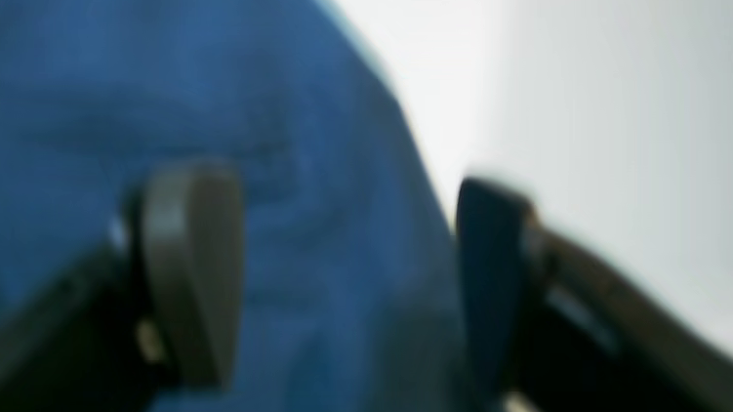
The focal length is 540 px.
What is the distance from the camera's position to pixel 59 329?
2.64 inches

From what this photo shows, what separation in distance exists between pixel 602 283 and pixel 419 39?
0.14 m

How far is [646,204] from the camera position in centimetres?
19.1

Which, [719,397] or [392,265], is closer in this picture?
[719,397]

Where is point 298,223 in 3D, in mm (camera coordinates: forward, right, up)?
(166, -21, -6)

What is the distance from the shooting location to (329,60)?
0.18 metres

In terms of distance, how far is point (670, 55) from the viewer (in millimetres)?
202

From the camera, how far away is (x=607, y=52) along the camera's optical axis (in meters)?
0.20

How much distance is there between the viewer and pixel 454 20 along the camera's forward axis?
201 mm

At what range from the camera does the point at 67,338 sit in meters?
0.07

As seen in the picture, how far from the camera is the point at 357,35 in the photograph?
0.20 meters

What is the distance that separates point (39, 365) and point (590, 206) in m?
0.17

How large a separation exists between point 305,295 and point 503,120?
0.09 meters

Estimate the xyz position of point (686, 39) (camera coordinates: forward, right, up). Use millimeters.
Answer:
(203, 116, 60)

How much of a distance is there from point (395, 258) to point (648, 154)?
0.332 feet

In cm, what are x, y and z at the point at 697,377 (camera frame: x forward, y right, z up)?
(5.9, 3.7, -1.9)

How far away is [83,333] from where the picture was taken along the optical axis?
0.07 m

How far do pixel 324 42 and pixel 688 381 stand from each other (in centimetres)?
15.8

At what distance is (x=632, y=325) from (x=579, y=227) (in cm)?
12.6
